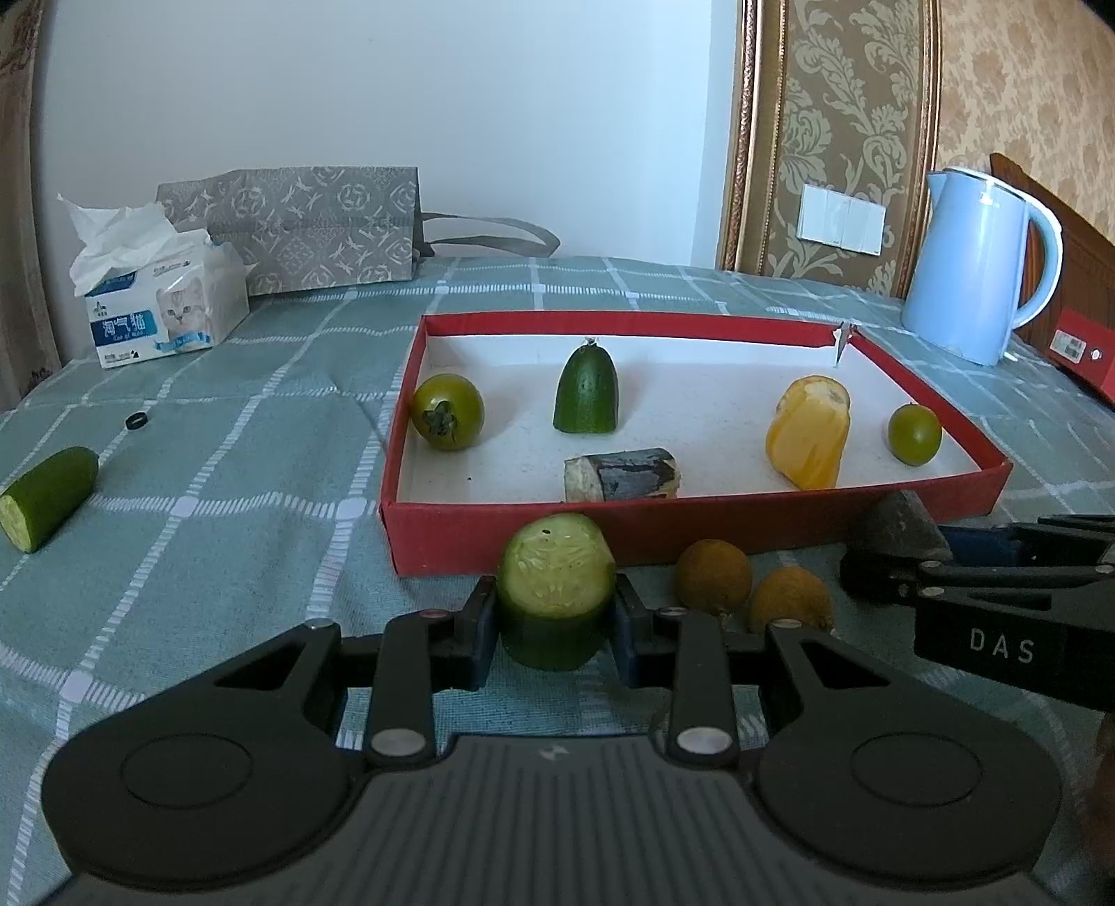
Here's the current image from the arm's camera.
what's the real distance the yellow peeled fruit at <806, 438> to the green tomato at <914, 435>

9.3 cm.

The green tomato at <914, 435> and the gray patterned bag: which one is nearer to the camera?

The green tomato.

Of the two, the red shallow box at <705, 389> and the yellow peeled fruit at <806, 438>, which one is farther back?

The red shallow box.

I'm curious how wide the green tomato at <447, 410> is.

3.5 cm.

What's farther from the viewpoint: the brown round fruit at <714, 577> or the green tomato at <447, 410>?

The green tomato.

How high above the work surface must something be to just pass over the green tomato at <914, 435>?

3.4 cm.

